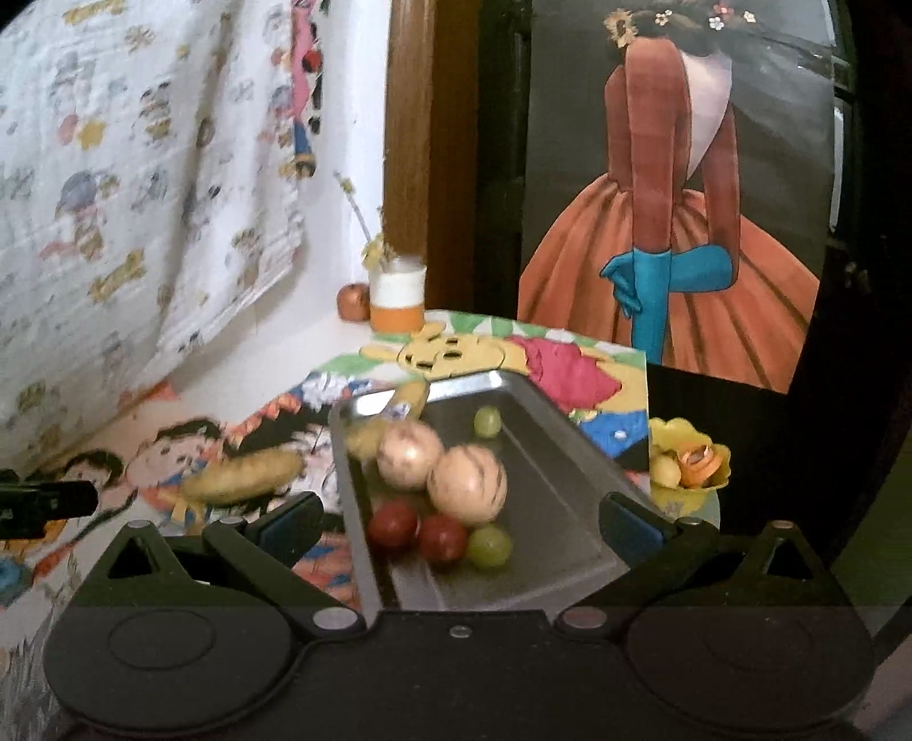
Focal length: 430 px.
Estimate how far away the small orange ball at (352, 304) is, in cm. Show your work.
Actual span ≈ 5.8 cm
Endpoints: (352, 284), (353, 322)
Span in the image = √((353 − 352)² + (322 − 284)²) = 38 px
Depth = focal length × actual span / span in the image = 430 × 5.8 / 38 = 65.6 cm
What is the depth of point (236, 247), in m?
0.41
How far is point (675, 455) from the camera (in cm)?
63.3
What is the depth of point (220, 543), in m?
0.07
